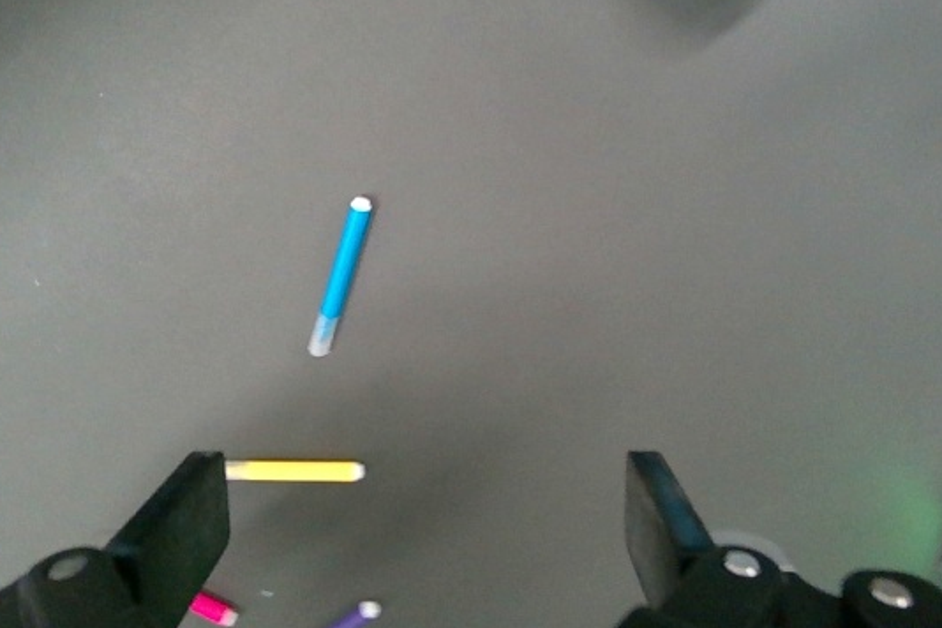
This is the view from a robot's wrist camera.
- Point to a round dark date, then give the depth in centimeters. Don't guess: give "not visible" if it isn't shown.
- not visible
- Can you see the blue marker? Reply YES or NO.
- YES.
